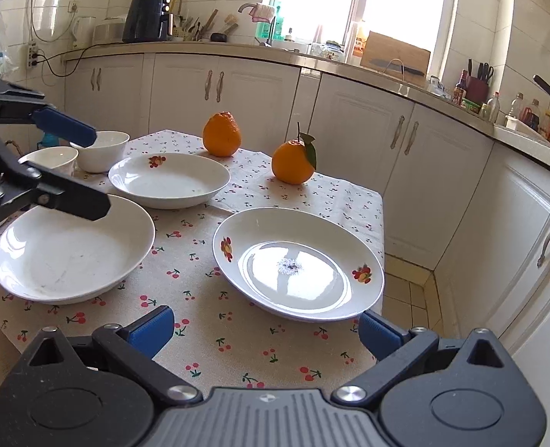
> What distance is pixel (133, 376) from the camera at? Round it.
around 0.06 m
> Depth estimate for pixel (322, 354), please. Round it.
around 0.22 m
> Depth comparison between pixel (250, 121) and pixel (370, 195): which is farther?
pixel (250, 121)
